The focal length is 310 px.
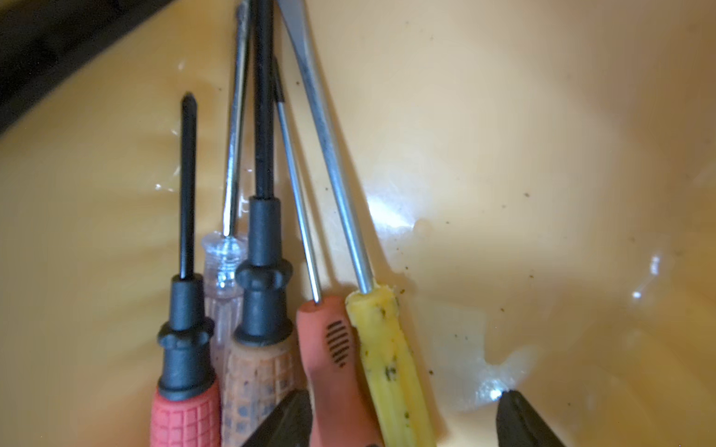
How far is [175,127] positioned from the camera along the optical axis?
0.312 ft

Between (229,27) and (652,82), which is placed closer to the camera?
(652,82)

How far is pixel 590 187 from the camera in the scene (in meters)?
0.081

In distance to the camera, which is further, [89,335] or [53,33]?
[89,335]

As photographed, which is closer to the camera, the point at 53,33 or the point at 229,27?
the point at 53,33

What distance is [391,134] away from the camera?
9.4 centimetres

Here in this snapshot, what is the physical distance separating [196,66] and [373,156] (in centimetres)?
5.4

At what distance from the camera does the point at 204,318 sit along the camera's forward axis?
4.10 inches

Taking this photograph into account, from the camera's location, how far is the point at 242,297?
0.102 m

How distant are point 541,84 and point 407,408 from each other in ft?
0.316

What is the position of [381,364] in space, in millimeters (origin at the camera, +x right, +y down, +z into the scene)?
(8, 41, 96)

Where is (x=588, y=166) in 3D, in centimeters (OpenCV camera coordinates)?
(6.4, -1.5, 8.0)

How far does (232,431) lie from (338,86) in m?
0.103

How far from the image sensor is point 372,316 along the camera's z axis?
0.097m

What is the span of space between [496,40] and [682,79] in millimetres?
46

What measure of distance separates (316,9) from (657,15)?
8.7 centimetres

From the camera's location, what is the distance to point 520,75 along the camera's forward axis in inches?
3.10

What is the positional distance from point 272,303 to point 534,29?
0.332ft

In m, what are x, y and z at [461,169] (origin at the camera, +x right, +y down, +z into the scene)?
(0.031, -0.015, 0.090)

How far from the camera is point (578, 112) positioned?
3.04 inches

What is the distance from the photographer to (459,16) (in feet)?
0.262
